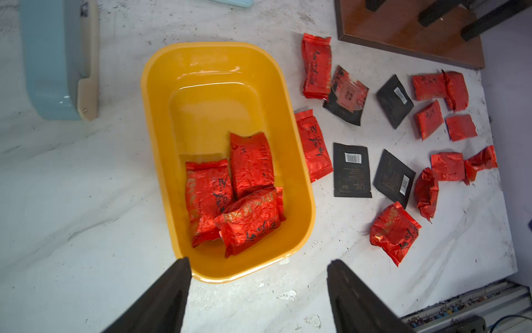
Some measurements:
**Turning the camera which way, left or right, would fail to move the crinkled red tea bag at (394, 231) toward the centre of the frame?
[A] right [B] left**
B

**Which side of the image, left or right, is farther from the crinkled red tea bag at (394, 231)?
[A] left [B] right**
A

**Claim one: the crinkled red tea bag at (394, 231) is bigger than the yellow box at (215, 90). Claim two: the yellow box at (215, 90) is bigger than the crinkled red tea bag at (394, 231). Which claim is true, claim two or claim one?
[A] claim two [B] claim one**
A

